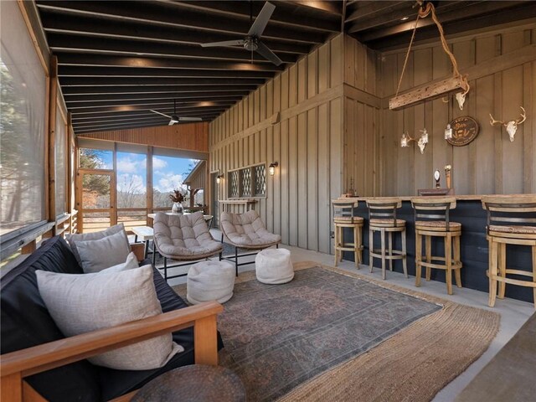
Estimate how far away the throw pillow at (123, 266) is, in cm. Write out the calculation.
Edge pixels: (100, 272), (133, 252)
Real size ~ 21.6 cm
Apparent size = sqrt((133 - 100)**2 + (272 - 252)**2) = 39 px
Focal length ~ 250 px
Distance = focal length * real size / apparent size = 250 * 21.6 / 39 = 138.5 cm
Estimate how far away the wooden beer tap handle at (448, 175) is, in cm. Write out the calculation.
Edge pixels: (447, 164), (447, 189)
Real size ~ 37.7 cm
Apparent size = 189 - 164 = 25 px
Distance = focal length * real size / apparent size = 250 * 37.7 / 25 = 377.0 cm
